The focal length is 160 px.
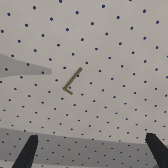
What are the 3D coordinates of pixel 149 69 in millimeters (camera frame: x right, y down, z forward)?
(88, -20, 227)

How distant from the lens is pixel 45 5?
0.609 ft

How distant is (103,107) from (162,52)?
0.353 feet

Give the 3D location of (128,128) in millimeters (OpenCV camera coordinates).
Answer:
(74, 74, 270)

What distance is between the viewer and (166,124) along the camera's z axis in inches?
10.66

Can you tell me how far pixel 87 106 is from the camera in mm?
247

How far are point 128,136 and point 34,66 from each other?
0.190 m

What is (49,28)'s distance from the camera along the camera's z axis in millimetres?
196

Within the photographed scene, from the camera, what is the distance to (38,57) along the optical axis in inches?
8.24

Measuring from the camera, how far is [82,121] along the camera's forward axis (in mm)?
258

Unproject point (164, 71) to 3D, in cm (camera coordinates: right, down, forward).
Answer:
(10.9, -1.6, 23.0)

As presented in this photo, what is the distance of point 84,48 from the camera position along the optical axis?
0.209 m

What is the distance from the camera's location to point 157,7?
19.5 cm

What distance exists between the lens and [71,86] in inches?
9.07
